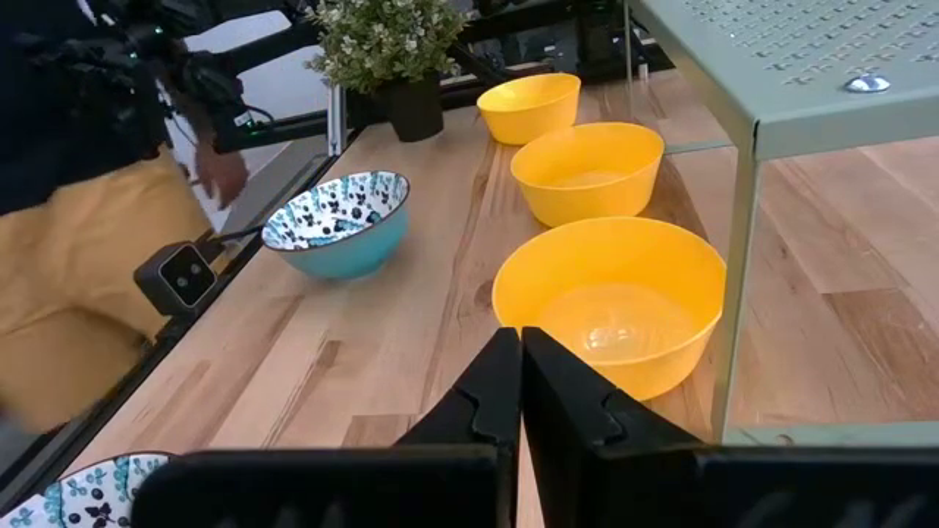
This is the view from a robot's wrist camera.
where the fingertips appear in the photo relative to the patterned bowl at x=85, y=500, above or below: above
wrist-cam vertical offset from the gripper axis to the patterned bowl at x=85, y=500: down: 11.7cm
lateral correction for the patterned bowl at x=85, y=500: left
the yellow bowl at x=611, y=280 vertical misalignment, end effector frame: down: 6.0cm
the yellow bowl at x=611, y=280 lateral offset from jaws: right: 7.4cm
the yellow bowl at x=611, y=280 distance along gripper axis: 18.4cm
